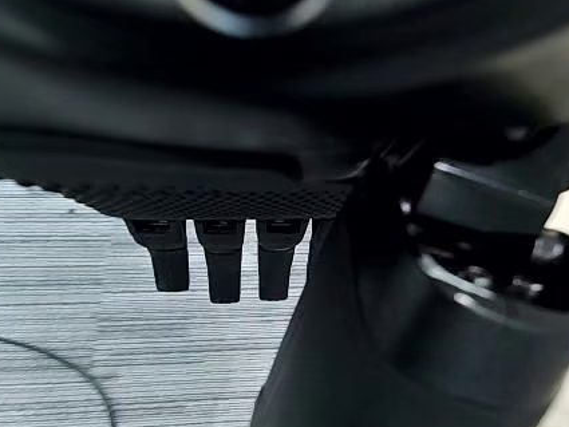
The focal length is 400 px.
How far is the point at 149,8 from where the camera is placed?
46 millimetres

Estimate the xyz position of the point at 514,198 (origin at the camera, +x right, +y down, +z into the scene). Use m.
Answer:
(0.029, -0.002, 0.055)

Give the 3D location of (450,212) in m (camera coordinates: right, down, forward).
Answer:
(0.022, 0.000, 0.056)

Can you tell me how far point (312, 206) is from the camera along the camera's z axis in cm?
8.3

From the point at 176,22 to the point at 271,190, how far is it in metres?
0.03

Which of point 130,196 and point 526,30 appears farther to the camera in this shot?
point 130,196

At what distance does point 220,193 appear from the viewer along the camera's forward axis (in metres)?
0.08

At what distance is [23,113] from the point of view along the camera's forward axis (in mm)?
56

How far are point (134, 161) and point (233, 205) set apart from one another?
24 mm

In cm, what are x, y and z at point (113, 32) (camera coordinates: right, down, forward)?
(-2.0, -2.0, 4.8)

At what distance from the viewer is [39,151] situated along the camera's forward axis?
0.06m

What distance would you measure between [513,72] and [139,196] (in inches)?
2.46

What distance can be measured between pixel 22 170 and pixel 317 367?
5.8cm

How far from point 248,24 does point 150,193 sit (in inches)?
1.57

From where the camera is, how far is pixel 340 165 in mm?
64

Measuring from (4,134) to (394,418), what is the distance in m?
0.07

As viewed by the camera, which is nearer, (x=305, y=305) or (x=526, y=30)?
(x=526, y=30)

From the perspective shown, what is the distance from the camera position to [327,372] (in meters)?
0.06

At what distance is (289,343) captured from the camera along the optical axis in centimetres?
7.4

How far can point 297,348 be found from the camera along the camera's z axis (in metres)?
0.07

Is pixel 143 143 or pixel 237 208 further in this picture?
pixel 237 208
